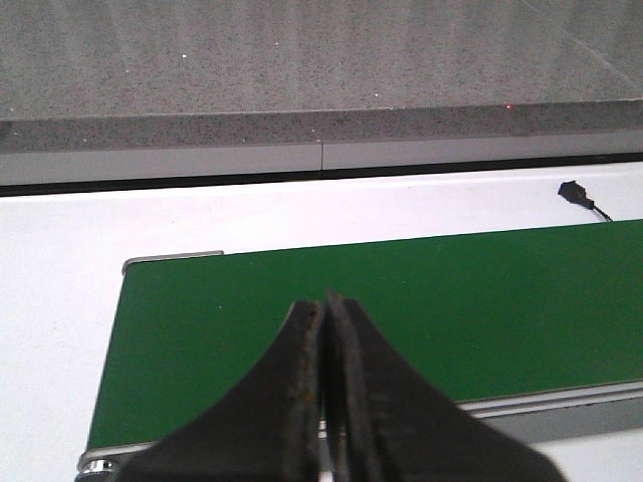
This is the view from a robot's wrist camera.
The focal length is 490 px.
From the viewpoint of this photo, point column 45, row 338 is 42.0 centimeters away.
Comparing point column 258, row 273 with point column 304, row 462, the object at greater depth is point column 258, row 273.
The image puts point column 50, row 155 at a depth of 54.7 centimeters.
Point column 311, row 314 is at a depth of 10.4 centimeters.
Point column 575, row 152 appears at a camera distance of 63.4 centimeters.
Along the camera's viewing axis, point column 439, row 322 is 35.7 centimeters out.
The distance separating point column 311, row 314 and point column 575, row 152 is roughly 63.1 centimeters.
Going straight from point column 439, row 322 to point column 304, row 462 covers 31.2 centimeters.
